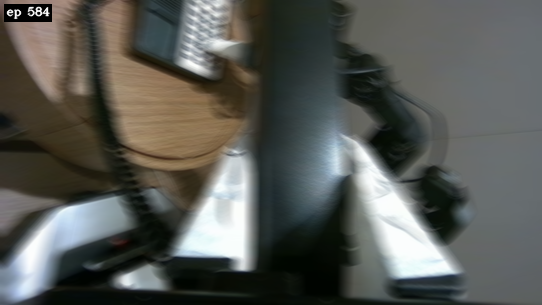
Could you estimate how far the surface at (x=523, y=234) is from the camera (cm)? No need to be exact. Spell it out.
Seventy-three centimetres
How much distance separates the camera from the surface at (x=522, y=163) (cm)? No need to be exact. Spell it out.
Seventy-two centimetres
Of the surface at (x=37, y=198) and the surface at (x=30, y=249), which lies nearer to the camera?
The surface at (x=30, y=249)
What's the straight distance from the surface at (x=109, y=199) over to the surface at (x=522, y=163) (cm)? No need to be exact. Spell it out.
One hundred seven centimetres
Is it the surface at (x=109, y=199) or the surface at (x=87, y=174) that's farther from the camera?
The surface at (x=87, y=174)
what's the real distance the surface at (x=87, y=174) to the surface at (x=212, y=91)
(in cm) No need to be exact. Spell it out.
Sixty-two centimetres
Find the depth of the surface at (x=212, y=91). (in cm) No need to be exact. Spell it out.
Fifty-three centimetres
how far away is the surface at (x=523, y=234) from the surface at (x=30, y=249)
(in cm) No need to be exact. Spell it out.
One hundred seventeen centimetres
